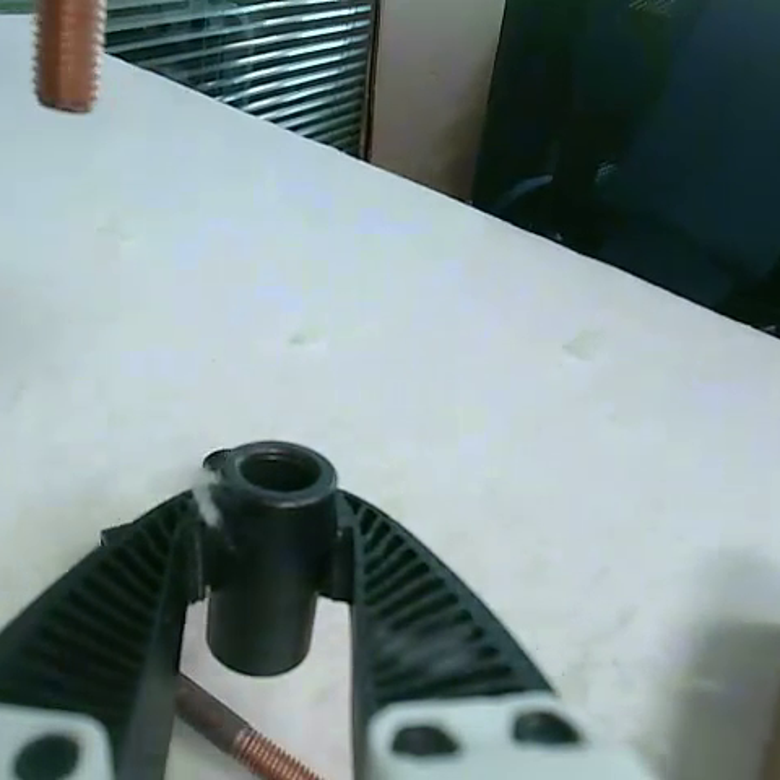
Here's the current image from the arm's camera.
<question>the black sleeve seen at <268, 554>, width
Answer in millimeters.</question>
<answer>Approximately 22 millimeters.</answer>
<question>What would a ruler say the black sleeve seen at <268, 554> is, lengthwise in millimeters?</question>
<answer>Approximately 42 millimeters.</answer>
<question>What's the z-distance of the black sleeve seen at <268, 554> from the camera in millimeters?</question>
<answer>Approximately 117 millimeters.</answer>
